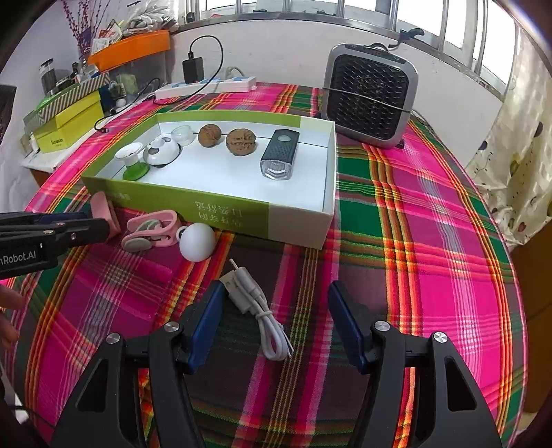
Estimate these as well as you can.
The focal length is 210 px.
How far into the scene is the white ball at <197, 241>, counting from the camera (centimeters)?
roughly 12.2 cm
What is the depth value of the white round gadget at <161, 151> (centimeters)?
roughly 19.4 cm
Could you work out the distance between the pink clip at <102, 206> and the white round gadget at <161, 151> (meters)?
roughly 0.091 m
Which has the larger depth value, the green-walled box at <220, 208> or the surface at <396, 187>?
the surface at <396, 187>
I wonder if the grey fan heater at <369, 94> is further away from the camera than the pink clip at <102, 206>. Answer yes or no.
yes
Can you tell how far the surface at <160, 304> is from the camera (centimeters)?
roughly 11.5 cm
